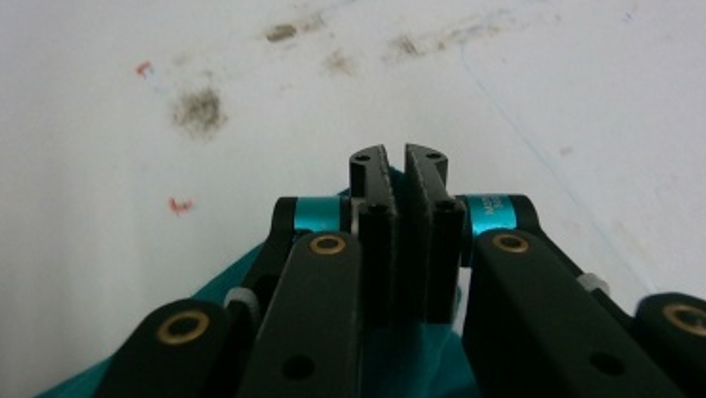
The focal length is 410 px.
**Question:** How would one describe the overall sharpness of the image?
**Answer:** The image is somewhat soft and slightly blurred, with limited fine detail.

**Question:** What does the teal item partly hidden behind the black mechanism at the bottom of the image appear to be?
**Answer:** A piece of fabric

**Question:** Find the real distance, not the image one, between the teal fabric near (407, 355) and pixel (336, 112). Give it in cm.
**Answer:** Around 12.9 cm.

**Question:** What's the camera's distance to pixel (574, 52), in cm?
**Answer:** Around 20.5 cm.

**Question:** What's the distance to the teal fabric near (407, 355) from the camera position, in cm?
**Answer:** Around 10.5 cm.

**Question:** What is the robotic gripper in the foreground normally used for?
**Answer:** Grasping and holding objects

